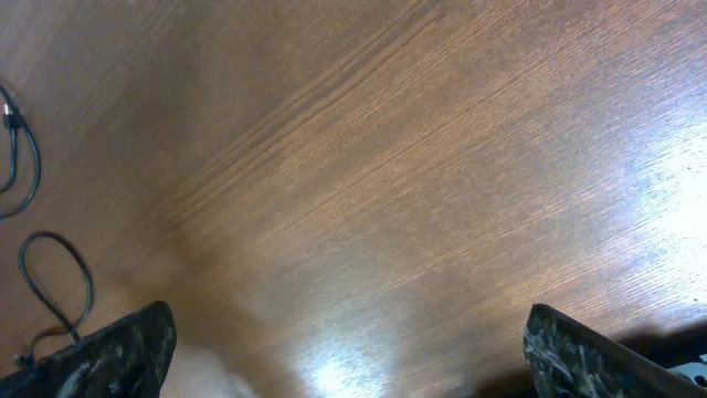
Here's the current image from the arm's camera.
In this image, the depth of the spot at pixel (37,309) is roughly 564 mm.
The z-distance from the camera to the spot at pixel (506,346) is 331 mm.
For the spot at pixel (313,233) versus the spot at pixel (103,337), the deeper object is the spot at pixel (313,233).
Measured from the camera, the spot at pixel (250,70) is 349 mm away.
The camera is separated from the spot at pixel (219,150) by 382 mm.
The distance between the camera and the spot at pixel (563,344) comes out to 79 mm.
